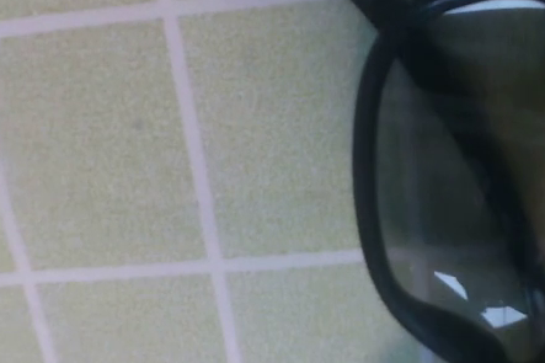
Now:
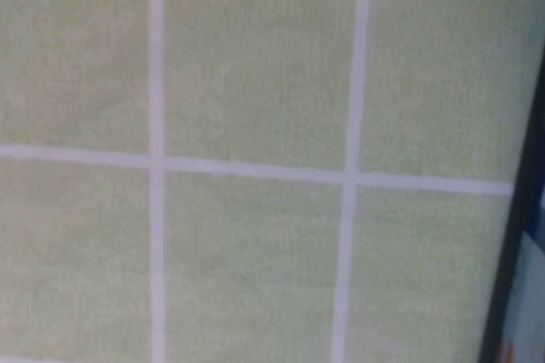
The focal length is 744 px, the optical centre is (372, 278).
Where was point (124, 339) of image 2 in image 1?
out of view
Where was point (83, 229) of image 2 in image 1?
out of view
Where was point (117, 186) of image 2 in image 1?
out of view
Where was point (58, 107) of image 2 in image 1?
out of view
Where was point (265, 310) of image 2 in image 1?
out of view
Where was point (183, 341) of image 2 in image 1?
out of view
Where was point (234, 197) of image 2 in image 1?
out of view
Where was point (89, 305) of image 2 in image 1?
out of view
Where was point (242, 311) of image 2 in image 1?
out of view
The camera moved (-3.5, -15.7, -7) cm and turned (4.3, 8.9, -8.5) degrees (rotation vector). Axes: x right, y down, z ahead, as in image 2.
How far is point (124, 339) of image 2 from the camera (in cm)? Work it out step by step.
In image 1: out of view, so can't triangulate
Depth by eye ≈ 16.5 cm
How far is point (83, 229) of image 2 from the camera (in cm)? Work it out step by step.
In image 1: out of view, so can't triangulate
Depth by eye ≈ 15.8 cm
